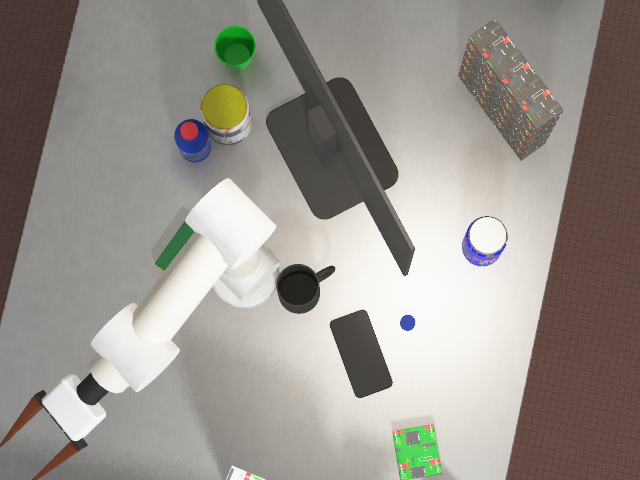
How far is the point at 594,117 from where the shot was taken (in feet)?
14.46

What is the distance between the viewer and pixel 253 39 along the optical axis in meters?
3.54

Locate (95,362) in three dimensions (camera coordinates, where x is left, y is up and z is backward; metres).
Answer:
(0.340, -0.186, -3.062)

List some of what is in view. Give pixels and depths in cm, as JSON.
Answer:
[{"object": "jar", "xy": [226, 114], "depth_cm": 345.2}, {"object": "bottle", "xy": [192, 140], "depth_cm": 346.5}]

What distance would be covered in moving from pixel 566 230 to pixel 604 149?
0.20 meters

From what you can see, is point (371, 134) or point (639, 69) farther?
point (639, 69)

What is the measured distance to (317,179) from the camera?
3574mm

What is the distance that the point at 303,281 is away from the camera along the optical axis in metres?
3.56

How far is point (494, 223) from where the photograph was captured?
3419mm

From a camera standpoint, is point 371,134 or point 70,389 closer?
point 70,389

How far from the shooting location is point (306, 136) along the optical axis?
11.762 feet

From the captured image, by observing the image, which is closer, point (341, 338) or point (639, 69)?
point (341, 338)

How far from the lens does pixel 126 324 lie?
9.913ft

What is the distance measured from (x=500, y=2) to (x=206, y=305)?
0.76m

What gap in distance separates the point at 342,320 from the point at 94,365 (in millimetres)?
613

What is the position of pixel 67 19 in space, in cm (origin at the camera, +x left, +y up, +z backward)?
(55.6, 48.5, -445.0)

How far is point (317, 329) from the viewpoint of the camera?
11.638 feet

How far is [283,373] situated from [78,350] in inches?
14.25
